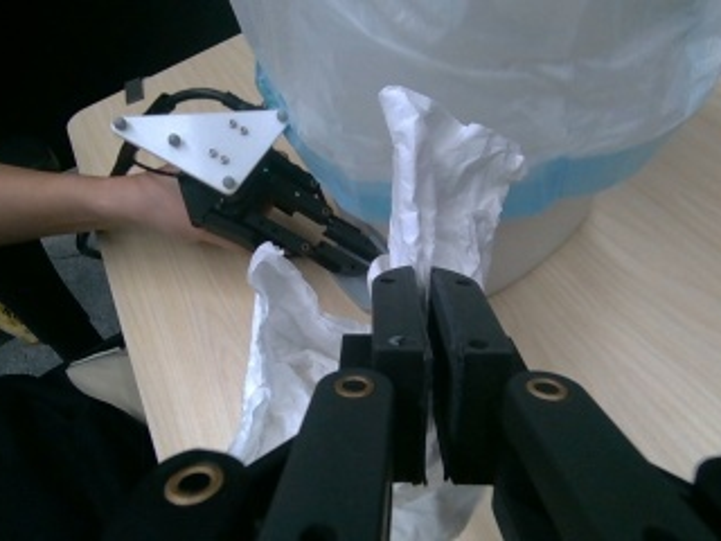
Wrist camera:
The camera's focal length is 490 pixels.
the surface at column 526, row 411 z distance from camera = 0.065 m
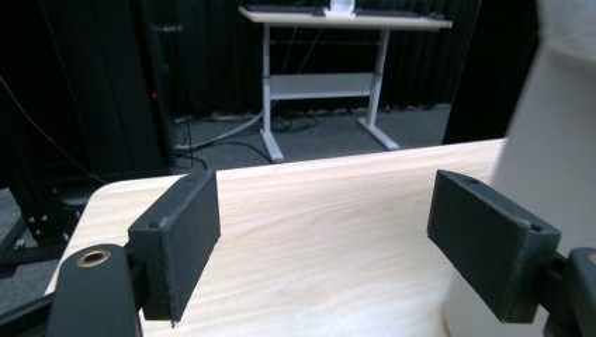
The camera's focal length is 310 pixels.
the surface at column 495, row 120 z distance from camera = 1.279 m
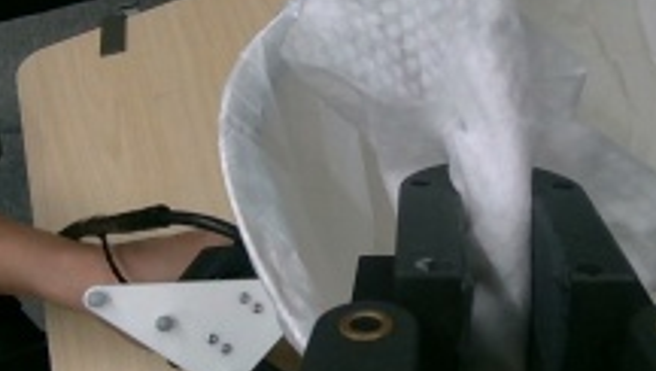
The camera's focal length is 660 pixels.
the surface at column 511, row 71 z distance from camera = 0.112 m
